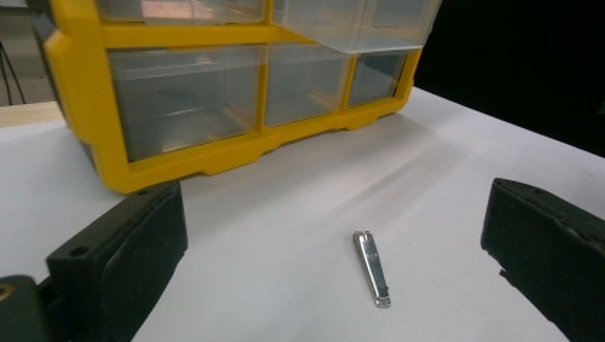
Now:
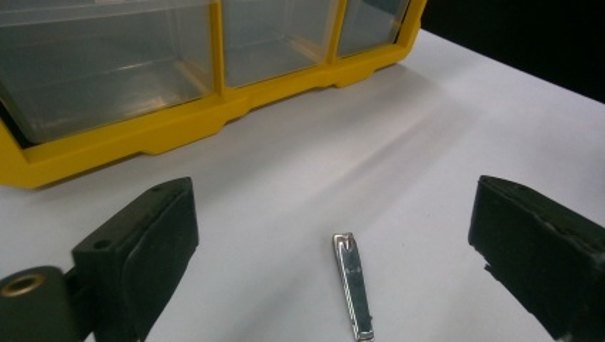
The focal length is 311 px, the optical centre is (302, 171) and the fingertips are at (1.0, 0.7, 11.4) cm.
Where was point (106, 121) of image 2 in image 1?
[177, 148]
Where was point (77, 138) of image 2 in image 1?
[159, 159]
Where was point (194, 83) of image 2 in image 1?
[238, 123]
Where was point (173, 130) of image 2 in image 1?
[223, 156]
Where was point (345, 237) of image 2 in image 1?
[364, 233]
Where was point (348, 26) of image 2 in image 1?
[355, 83]
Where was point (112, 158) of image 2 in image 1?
[180, 175]
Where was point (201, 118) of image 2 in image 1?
[245, 149]
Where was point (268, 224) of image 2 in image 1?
[301, 226]
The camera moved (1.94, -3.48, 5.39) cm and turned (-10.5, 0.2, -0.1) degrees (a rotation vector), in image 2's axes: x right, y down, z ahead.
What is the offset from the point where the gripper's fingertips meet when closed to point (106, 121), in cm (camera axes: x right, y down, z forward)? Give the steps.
Same point in image 1: (177, 148)
Lens distortion: small
Corrected for the turn = (177, 148) rotated by (10.5, -0.2, 0.1) degrees = (172, 89)
Disparity in x = 172 - 106 = 66 px
Pixels from centre = 172 - 302 = -130 px
Depth = (focal length · move right - pixels from centre · move ahead) / disparity = (311 · 1.94 - (-130) · 5.39) / 66 = (603.34 - (-700.7)) / 66 = 1304.04 / 66 = 19.8 cm
Right of the camera ≈ -12.7 cm
Down from the camera ≈ -3.2 cm
Offset = (right, down, depth) - fingertips = (-12.7, -3.2, 19.8) - (1.0, 0.7, 11.4) = (-13.7, -3.9, 8.4) cm
Is that point where the fingertips would close? no
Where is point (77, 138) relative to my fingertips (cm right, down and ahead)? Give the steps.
Same point in image 1: (159, 159)
Lens distortion: small
Corrected for the turn = (159, 159) rotated by (10.5, -0.2, 0.1) degrees = (154, 101)
Disparity in x = 154 - 77 = 77 px
Pixels from centre = 154 - 302 = -148 px
Depth = (focal length · move right - pixels from centre · move ahead) / disparity = (311 · 1.94 - (-148) · 5.39) / 77 = (603.34 - (-797.72)) / 77 = 1401.06 / 77 = 18.2 cm
Right of the camera = (x - centre x) · depth / focal length = (77 - 302) · 18.2 / 311 = -13.2 cm
Down from the camera = (y - centre y) · depth / focal length = (138 - 171) · 18.2 / 311 = -1.9 cm
Offset = (right, down, depth) - fingertips = (-13.2, -1.9, 18.2) - (1.0, 0.7, 11.4) = (-14.2, -2.6, 6.8) cm
Is that point where the fingertips would close? no
